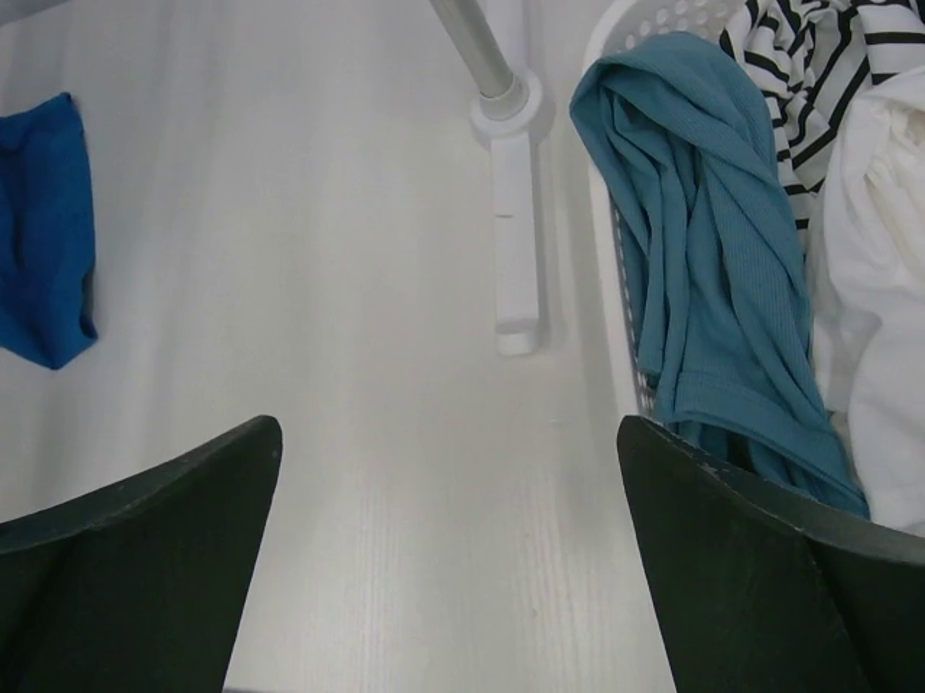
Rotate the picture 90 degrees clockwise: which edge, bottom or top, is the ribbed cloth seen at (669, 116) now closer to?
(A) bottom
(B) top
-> A
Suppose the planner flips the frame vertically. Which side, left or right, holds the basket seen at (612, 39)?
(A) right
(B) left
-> A
